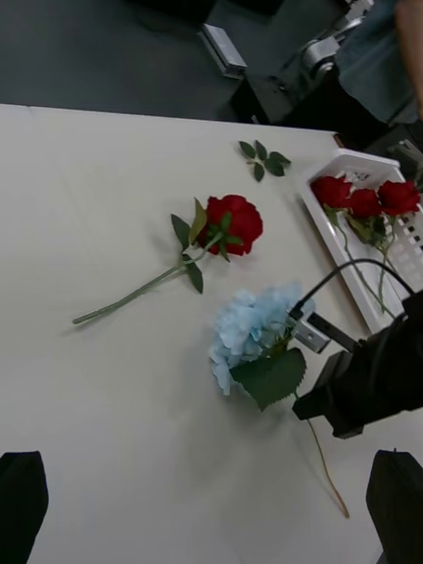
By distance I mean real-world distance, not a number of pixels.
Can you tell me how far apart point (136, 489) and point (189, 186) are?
1.406 feet

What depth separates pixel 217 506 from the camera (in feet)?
1.250

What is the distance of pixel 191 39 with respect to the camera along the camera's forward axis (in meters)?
2.421

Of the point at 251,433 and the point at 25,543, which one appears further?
the point at 251,433

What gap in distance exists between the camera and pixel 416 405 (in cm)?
35.5

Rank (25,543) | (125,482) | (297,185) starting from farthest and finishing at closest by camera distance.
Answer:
(297,185) → (125,482) → (25,543)

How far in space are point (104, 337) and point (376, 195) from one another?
2.240ft

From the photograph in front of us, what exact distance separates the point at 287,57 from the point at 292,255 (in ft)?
10.816

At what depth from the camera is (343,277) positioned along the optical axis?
0.674 m

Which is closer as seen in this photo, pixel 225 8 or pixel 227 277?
pixel 227 277

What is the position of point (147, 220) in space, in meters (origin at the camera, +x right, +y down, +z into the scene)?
(-0.089, -0.085, 0.506)

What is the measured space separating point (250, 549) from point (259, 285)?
1.110ft

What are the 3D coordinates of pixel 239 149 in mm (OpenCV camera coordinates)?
(55, -263, 718)

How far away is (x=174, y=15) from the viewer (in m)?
2.392

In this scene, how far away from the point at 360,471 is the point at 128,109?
1792 mm

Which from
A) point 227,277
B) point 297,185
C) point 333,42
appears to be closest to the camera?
point 227,277

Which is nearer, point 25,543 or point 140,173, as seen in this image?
point 25,543

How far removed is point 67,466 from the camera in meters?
0.325

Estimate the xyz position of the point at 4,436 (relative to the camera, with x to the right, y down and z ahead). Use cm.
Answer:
(-17.8, 13.3, 31.0)

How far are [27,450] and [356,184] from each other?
78.5 centimetres

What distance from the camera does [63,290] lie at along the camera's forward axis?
1.301ft

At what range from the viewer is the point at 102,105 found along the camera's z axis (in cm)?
168.8

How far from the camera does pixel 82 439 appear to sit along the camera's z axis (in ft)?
1.120
